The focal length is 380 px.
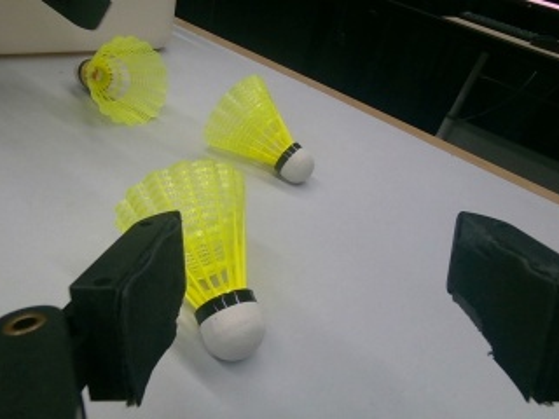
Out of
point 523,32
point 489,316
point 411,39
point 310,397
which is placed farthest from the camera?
point 411,39

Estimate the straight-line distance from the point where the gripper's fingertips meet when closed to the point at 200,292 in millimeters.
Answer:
68

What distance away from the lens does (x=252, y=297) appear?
0.159m

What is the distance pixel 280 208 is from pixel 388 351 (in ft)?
0.383

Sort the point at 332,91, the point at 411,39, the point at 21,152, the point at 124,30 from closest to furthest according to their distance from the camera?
the point at 21,152, the point at 124,30, the point at 332,91, the point at 411,39

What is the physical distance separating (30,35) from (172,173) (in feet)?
0.942

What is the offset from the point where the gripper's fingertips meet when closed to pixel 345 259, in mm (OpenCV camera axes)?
(30, 24, 122)

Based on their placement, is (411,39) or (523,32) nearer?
(523,32)

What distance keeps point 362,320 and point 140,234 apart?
147mm

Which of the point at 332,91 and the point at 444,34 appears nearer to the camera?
the point at 332,91

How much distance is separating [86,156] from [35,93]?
0.325 feet

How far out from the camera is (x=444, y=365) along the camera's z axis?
18.5 cm

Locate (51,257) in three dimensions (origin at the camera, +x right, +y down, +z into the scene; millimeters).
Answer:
(-109, 23, 183)

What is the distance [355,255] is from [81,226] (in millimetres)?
159

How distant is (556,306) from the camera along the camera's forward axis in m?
0.064

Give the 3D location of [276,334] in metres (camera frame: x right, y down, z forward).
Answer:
(-0.001, 0.059, 0.178)

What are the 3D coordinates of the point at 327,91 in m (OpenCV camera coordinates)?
(0.071, -0.174, 0.560)

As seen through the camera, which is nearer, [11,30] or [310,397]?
[310,397]

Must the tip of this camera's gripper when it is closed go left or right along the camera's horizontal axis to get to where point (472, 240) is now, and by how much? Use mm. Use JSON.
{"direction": "right", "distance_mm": 33}

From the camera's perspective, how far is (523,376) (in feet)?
0.232

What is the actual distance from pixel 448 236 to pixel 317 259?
118mm

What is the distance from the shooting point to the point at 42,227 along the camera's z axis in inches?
7.69

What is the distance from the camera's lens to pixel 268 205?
0.262 metres

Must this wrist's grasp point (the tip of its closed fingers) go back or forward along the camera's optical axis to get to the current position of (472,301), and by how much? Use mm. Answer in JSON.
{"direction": "back", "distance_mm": 27}

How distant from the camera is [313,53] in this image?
1487 millimetres

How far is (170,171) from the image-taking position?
0.167 m

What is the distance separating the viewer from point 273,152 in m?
0.280
